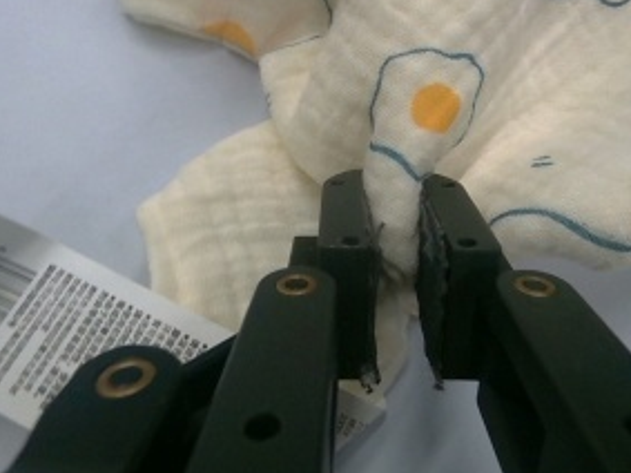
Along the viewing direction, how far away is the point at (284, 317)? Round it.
Roughly 7 cm from the viewpoint.
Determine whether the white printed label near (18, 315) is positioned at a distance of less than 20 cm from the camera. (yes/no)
Yes
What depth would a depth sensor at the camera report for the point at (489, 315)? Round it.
Roughly 7 cm.
